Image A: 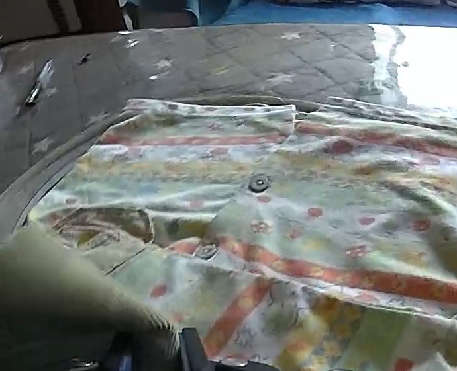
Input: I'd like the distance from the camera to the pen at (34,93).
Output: around 533 mm
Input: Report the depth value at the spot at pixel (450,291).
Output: around 214 mm
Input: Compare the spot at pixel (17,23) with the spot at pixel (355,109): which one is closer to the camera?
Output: the spot at pixel (355,109)
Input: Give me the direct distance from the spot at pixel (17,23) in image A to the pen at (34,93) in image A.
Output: around 2677 mm
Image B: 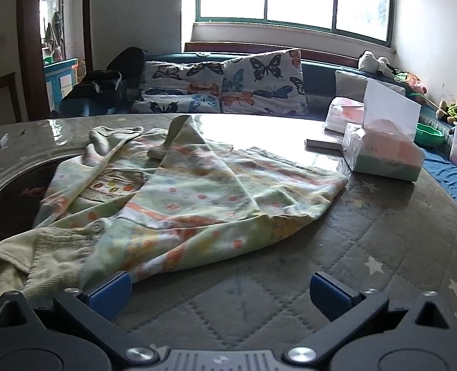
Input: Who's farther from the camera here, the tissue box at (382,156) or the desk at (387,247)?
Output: the tissue box
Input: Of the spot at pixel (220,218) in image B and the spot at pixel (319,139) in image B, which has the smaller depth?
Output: the spot at pixel (220,218) in image B
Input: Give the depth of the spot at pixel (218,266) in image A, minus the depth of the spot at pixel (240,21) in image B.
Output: -2127 mm
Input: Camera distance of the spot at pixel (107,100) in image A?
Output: around 485 mm
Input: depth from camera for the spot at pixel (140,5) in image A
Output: around 1470 mm
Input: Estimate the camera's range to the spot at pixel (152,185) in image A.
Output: around 351 mm
